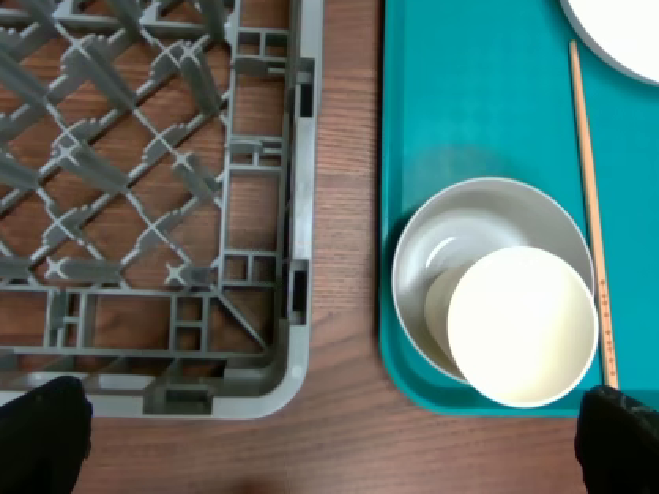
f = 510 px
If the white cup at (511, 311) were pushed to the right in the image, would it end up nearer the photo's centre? no
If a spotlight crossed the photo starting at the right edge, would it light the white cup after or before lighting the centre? before
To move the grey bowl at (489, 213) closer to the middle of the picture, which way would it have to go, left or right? left
